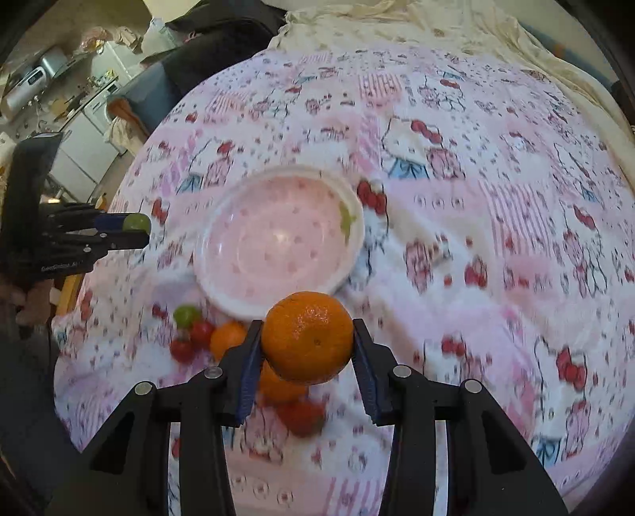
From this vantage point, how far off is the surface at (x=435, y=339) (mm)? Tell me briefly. It's about 173 millimetres away.
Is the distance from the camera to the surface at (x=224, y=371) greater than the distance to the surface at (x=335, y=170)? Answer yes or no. no
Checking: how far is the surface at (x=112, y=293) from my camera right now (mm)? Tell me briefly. 278 millimetres from the camera.
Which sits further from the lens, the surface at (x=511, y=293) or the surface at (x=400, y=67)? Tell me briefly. Looks like the surface at (x=400, y=67).
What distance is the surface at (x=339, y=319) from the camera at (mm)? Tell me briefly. It's roughly 98 millimetres from the lens.
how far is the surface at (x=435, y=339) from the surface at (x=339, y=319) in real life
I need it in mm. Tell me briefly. Estimated: 125 millimetres.
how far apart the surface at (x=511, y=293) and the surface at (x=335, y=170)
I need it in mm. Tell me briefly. ~248 millimetres
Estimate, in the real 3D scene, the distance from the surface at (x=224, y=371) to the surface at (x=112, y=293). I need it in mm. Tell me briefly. I'd say 333 millimetres.
